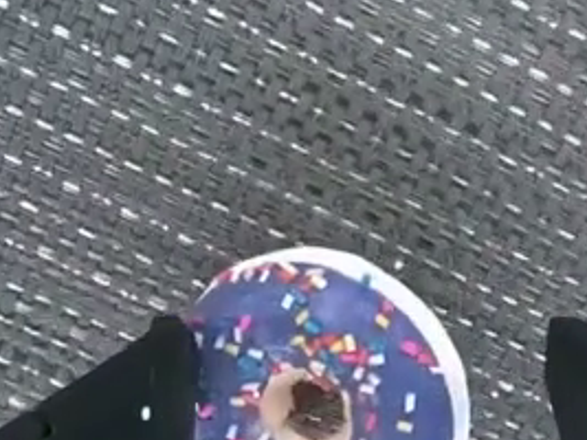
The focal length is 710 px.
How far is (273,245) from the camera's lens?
123 millimetres

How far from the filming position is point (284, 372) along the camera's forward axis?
10.0cm

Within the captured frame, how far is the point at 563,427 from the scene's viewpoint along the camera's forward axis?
0.100 m

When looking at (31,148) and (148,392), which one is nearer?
(148,392)

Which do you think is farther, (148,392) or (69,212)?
(69,212)

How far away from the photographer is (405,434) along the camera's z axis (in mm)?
98

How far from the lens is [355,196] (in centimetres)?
12.0

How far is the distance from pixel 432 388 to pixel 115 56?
0.231 feet

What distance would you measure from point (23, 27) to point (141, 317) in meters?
0.052

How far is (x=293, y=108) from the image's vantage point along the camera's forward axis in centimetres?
11.6

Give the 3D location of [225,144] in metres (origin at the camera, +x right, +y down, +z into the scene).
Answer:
(-0.011, -0.012, 0.118)

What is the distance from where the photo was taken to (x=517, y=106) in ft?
0.378

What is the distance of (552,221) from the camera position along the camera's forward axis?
0.120m

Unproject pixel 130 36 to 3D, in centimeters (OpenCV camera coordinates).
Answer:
(-2.6, -2.9, 11.4)

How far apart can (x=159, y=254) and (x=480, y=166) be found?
0.056 m

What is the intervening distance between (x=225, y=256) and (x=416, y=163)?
0.036 metres

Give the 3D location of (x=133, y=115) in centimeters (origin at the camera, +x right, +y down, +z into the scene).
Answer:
(-2.6, -1.7, 11.7)

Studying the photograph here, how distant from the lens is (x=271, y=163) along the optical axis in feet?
0.390

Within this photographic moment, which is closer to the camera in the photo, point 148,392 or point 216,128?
point 148,392

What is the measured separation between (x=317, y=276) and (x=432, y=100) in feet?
0.120

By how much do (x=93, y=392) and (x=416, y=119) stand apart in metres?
0.066
